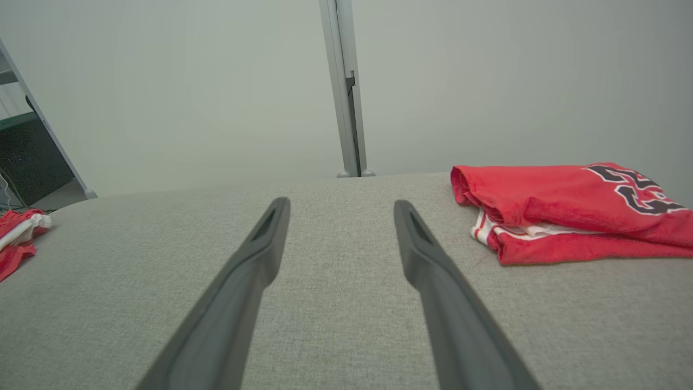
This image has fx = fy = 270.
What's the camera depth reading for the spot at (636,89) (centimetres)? 53.7 centimetres
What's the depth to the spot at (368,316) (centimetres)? 20.4 centimetres
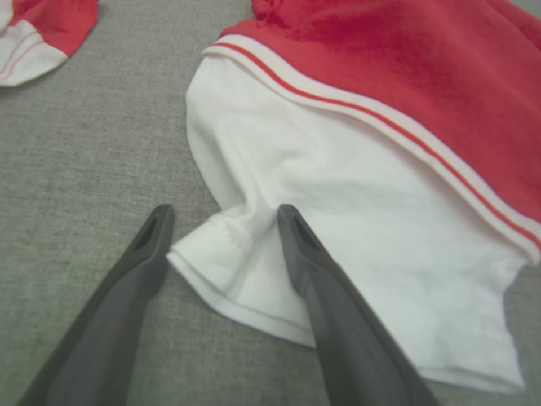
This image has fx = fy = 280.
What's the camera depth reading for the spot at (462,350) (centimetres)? 9.4 centimetres
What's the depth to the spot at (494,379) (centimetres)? 9.4 centimetres
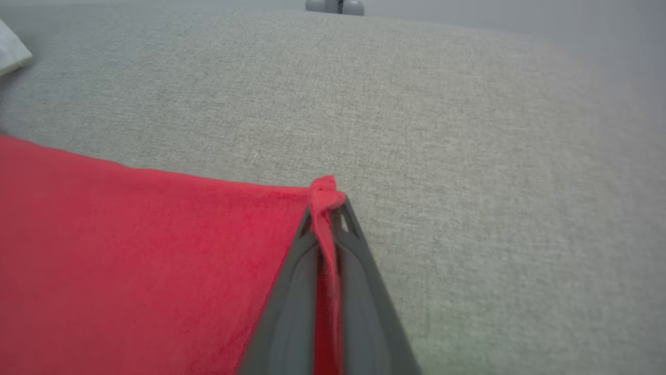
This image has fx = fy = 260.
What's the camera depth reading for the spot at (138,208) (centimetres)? 11.5 centimetres
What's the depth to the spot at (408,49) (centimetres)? 18.5 centimetres
